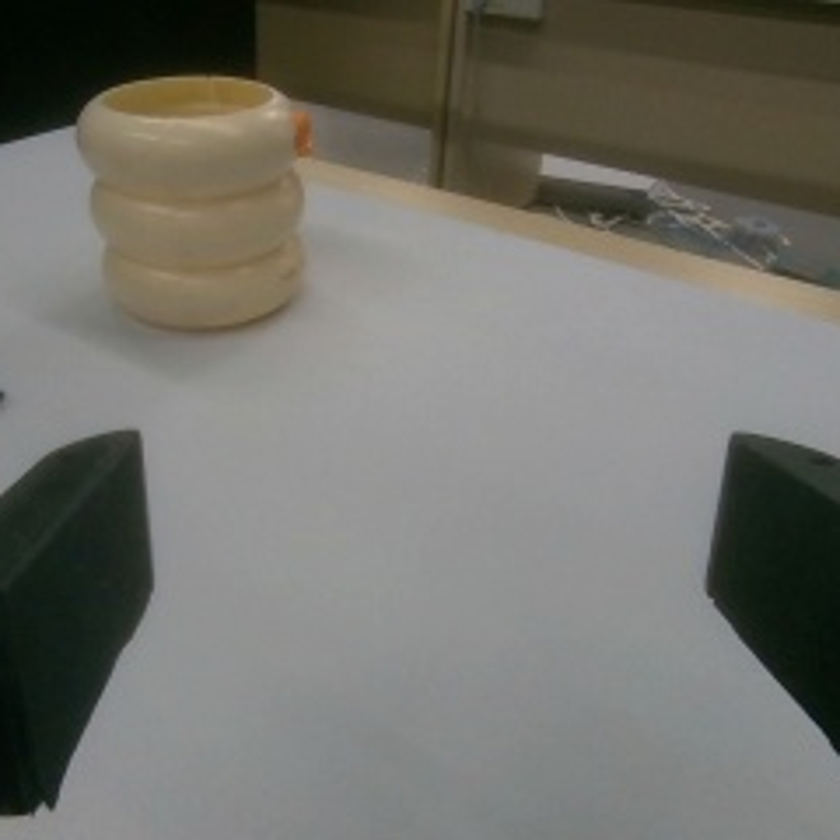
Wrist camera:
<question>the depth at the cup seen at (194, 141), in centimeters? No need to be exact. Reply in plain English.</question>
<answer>The cup seen at (194, 141) is at a depth of 32 centimeters.</answer>
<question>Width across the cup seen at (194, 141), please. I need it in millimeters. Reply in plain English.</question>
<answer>The true width of the cup seen at (194, 141) is 96 millimeters.</answer>
